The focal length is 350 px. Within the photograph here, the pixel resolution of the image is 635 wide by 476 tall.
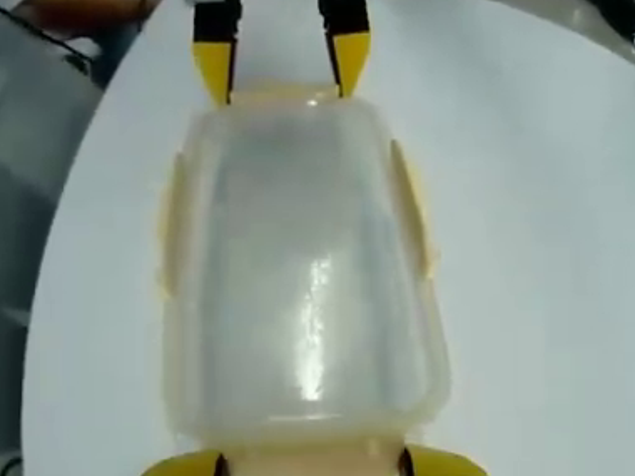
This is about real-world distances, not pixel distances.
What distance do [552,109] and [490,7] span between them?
253 millimetres

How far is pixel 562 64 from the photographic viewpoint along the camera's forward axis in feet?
1.25

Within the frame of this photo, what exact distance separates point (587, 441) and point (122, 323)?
0.35 metres

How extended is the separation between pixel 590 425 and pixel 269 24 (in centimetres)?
49.5

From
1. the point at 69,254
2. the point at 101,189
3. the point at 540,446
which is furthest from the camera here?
the point at 101,189

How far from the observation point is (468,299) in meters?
0.22

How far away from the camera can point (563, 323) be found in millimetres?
215

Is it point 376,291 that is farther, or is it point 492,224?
point 492,224

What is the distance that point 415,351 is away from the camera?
17.4 centimetres

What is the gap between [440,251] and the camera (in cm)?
23.5

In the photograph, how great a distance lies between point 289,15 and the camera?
36.5cm

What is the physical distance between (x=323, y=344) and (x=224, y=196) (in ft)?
0.34

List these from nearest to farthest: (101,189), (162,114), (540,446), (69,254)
(540,446)
(69,254)
(101,189)
(162,114)

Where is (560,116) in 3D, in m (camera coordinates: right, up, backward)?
(0.276, 0.149, -0.320)

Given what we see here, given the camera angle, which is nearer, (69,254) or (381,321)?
(381,321)

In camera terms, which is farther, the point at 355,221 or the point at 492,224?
the point at 492,224

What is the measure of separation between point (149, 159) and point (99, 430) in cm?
20.8

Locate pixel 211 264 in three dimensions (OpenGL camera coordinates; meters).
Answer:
(-0.057, -0.014, -0.186)

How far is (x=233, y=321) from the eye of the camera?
6.79 inches

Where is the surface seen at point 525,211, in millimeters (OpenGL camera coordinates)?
(170, 26, -255)

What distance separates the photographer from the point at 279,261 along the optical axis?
185 millimetres

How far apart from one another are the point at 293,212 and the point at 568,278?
0.726ft

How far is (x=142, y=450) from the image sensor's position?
17.0 centimetres
